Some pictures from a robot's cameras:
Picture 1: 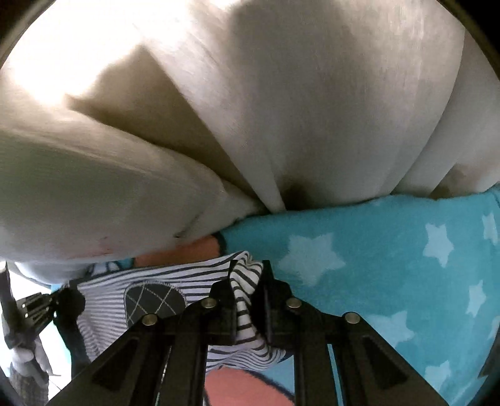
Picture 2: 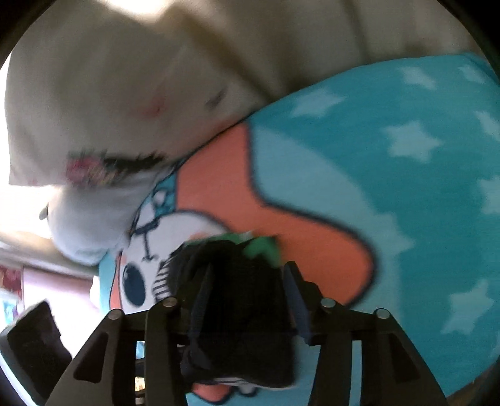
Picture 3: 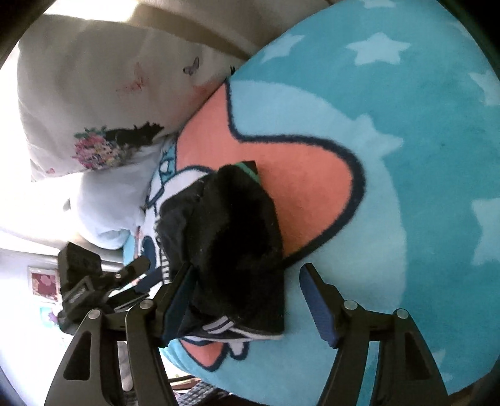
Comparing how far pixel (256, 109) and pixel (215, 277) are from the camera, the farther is pixel (256, 109).
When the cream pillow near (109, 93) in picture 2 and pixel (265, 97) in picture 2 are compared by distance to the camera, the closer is the cream pillow near (109, 93) in picture 2.
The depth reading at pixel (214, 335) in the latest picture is 0.127 m.
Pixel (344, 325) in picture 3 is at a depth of 0.062 m.
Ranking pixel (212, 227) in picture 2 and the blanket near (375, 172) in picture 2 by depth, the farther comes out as pixel (212, 227) in picture 2.
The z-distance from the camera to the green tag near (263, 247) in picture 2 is 0.160 m.
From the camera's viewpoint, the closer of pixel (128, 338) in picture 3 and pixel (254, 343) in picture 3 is pixel (128, 338) in picture 3.
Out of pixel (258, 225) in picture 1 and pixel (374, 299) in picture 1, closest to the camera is pixel (374, 299) in picture 1.
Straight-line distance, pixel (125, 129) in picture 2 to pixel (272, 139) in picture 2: 0.163 m.
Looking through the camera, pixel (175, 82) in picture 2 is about 0.148 m away.
